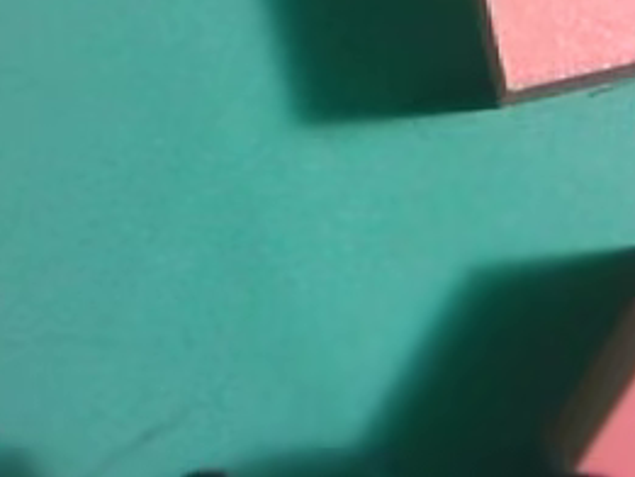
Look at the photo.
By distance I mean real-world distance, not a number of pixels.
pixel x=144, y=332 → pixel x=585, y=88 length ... 6.4 cm
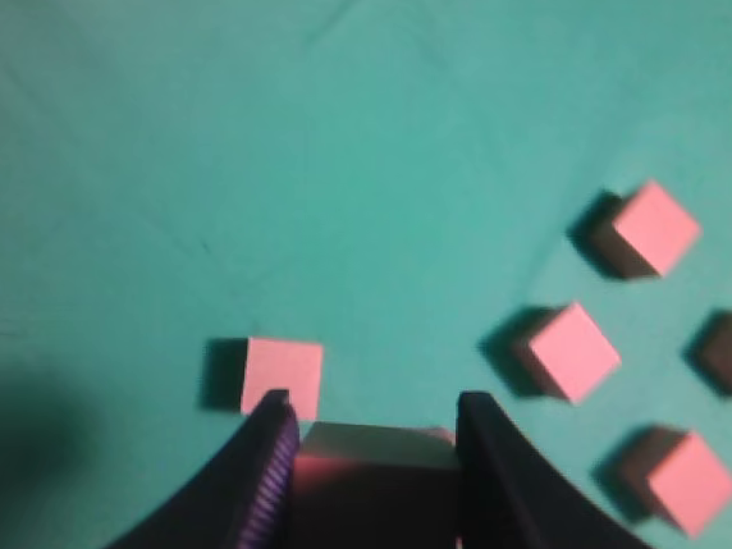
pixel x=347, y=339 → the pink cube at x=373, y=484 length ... 18.8 cm
